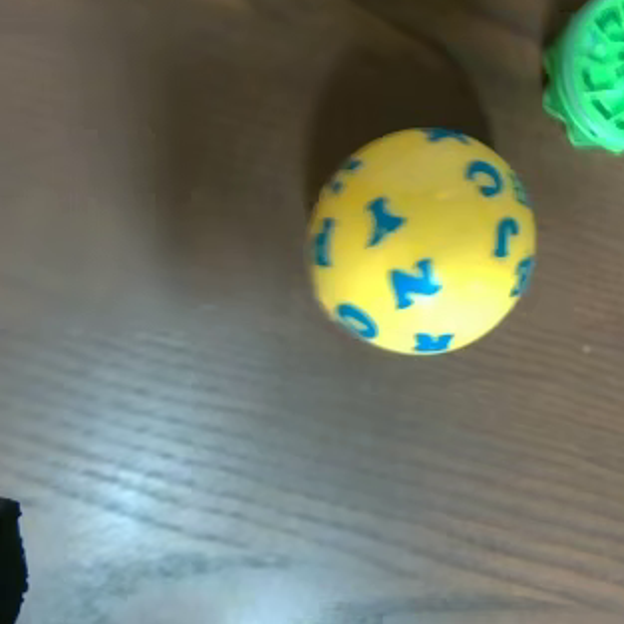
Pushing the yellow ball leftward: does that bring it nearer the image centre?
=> Yes.
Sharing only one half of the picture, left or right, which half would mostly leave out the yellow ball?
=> Left.
